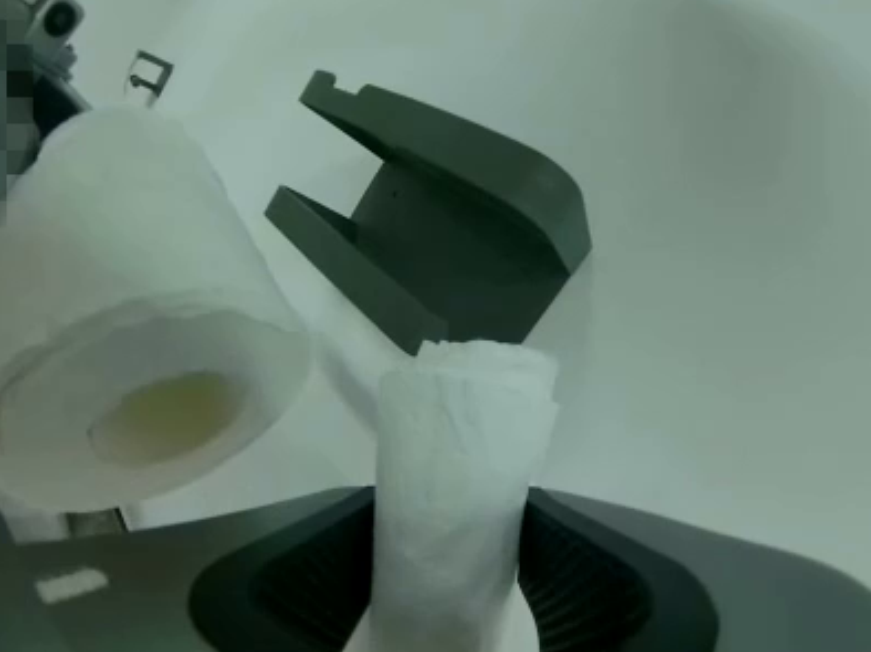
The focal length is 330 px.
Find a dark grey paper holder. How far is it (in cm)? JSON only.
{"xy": [465, 235], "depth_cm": 20.9}
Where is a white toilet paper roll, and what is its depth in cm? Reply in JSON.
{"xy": [465, 421], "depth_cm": 7.8}
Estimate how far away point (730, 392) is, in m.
0.139
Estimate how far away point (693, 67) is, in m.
0.148
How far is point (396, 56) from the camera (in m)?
0.247
